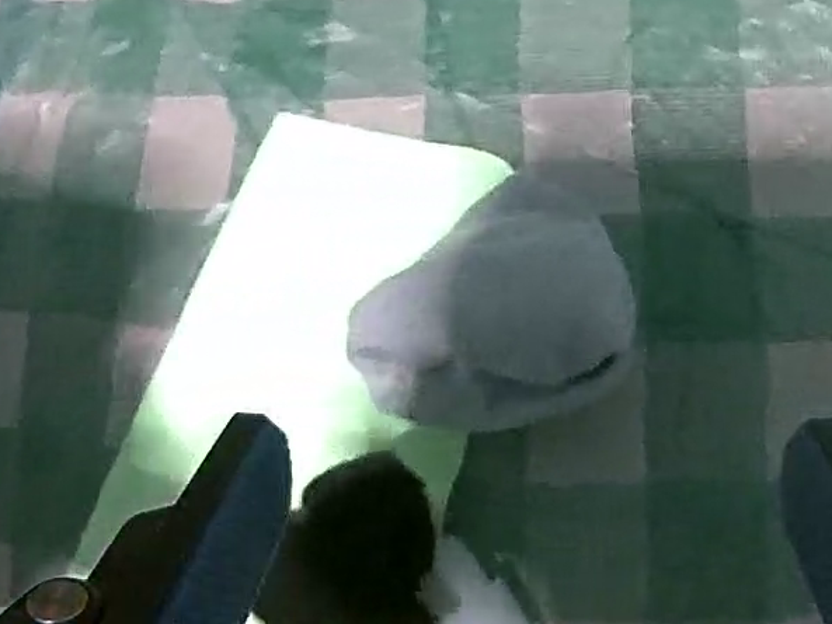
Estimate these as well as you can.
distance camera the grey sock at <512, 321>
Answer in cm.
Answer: Roughly 17.2 cm
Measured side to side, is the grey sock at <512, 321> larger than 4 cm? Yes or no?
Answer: Yes
